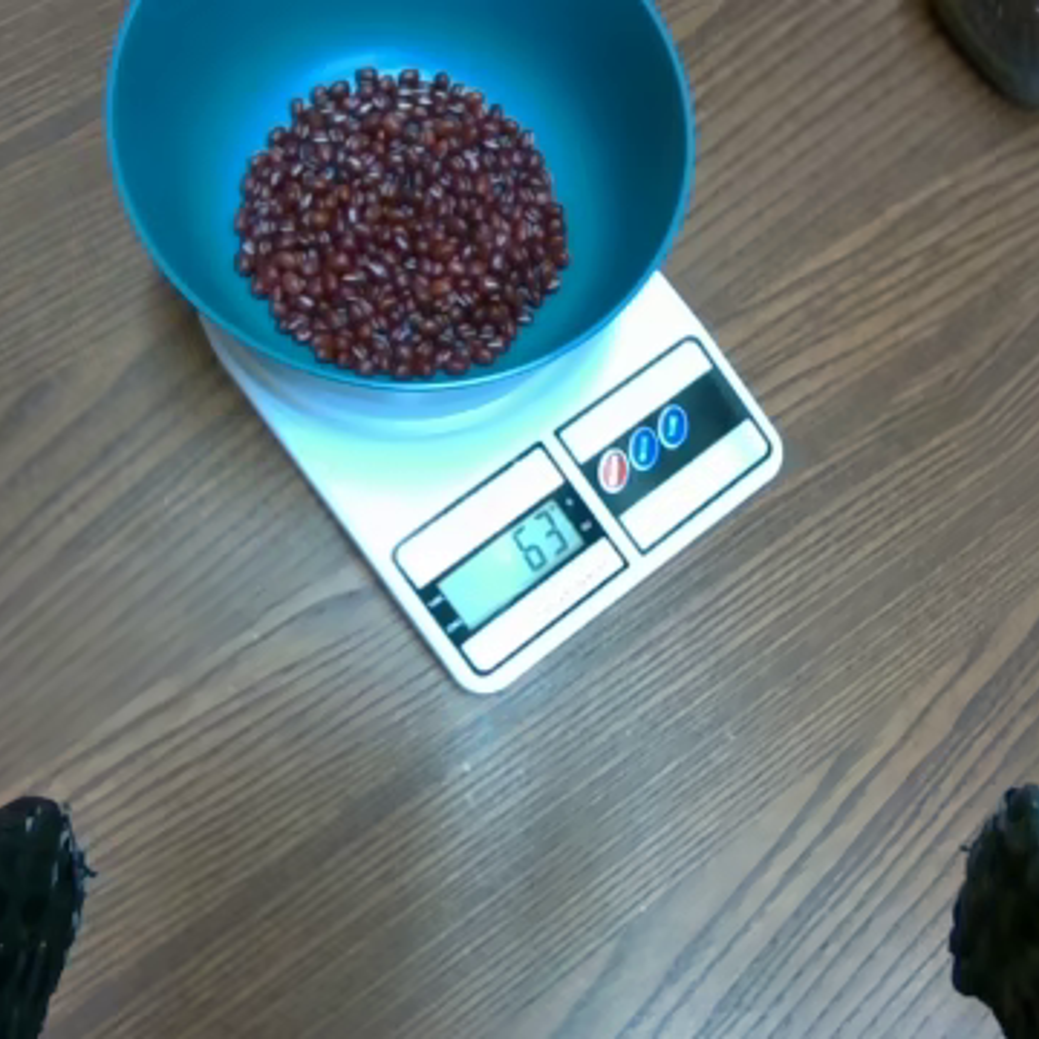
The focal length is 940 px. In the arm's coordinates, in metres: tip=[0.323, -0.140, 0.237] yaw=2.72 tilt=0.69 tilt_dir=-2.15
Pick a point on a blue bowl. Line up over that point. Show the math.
Blue bowl: pixel (570, 59)
Spot straight below the gripper: (443, 769)
Gap right in the image: about 0.031 m
Gap up in the image: about 0.234 m
Image right, in the arm's axes = (cos(yaw), sin(yaw)) = (cos(2.72), sin(2.72)) = (-0.912, 0.409)
Image up, in the arm's axes = (-sin(yaw), cos(yaw)) = (-0.409, -0.912)
Move = gap right * image right + gap up * image up = 0.031 * (-0.912, 0.409) + 0.234 * (-0.409, -0.912) = (-0.124, -0.201) m
Goal = tip + move = (0.323, -0.140) + (-0.124, -0.201) = (0.199, -0.341) m
Length of the move = sqrt((-0.124)^2 + (-0.201)^2) = 0.236 m
Lined up already (within 0.02 m)? 0.236 >= 0.02, so no
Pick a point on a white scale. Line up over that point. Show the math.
White scale: pixel (518, 492)
Spot straight below the gripper: (443, 769)
Gap right in the image: about 0.022 m
Gap up in the image: about 0.095 m
Image right, in the arm's axes = (cos(yaw), sin(yaw)) = (cos(2.72), sin(2.72)) = (-0.912, 0.409)
Image up, in the arm's axes = (-sin(yaw), cos(yaw)) = (-0.409, -0.912)
Move = gap right * image right + gap up * image up = 0.022 * (-0.912, 0.409) + 0.095 * (-0.409, -0.912) = (-0.059, -0.078) m
Goal = tip + move = (0.323, -0.140) + (-0.059, -0.078) = (0.264, -0.218) m
Length of the move = sqrt((-0.059)^2 + (-0.078)^2) = 0.098 m
Lined up already (within 0.02 m)? 0.098 >= 0.02, so no
